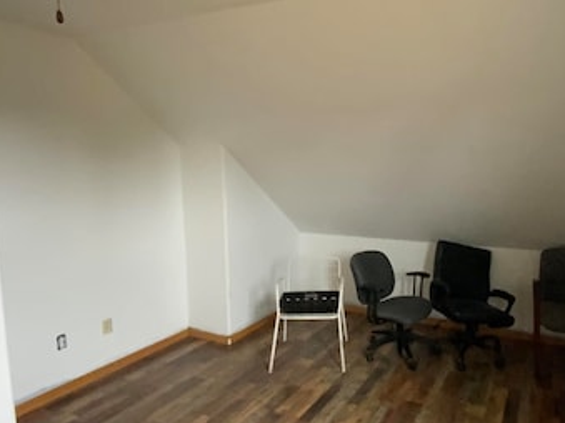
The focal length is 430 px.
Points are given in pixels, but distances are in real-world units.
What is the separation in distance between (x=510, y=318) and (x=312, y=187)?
6.21 ft

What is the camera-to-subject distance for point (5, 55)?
280cm

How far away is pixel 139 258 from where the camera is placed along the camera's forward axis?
3596mm

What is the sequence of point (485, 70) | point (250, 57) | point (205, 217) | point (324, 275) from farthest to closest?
point (324, 275), point (205, 217), point (250, 57), point (485, 70)

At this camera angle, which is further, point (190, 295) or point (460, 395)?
point (190, 295)

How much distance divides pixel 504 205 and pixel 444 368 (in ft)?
4.37

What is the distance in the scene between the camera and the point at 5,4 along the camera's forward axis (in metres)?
2.53

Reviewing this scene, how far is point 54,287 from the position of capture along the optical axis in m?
3.12

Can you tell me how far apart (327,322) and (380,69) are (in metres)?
2.66

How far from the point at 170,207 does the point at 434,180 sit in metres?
2.17

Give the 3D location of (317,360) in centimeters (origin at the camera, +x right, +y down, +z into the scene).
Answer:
(31, 118, 337)

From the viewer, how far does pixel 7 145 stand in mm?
2846

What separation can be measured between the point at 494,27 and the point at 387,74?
60 cm

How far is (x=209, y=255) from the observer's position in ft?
12.4

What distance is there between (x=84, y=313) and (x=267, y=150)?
5.61 feet

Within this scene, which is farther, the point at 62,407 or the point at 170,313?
the point at 170,313

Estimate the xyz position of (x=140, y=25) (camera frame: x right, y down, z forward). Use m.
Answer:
(-0.77, -1.07, 2.68)

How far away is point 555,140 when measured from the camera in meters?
2.24

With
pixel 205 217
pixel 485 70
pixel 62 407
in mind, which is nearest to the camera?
pixel 485 70

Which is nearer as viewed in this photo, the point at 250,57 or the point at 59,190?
the point at 250,57

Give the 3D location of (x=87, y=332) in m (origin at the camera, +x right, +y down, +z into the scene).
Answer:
(-1.29, 0.84, 3.31)

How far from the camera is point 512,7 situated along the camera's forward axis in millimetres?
1692

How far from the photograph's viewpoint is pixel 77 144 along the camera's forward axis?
3.17m
